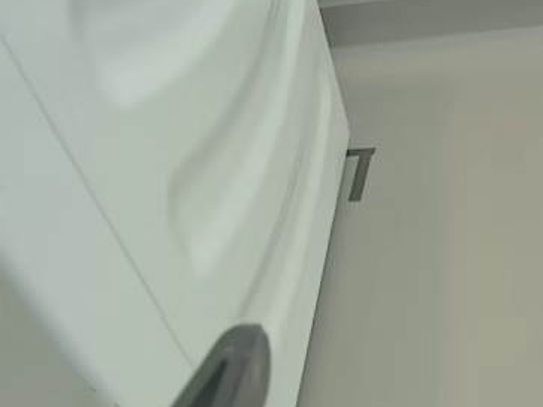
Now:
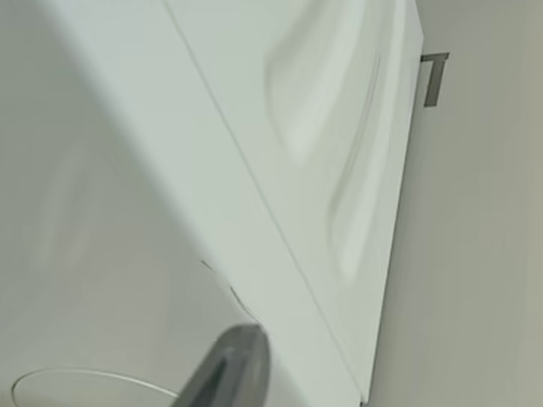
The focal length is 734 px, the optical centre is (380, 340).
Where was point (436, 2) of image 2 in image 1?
[363, 98]
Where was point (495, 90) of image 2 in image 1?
[419, 187]
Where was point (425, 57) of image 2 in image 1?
[351, 152]
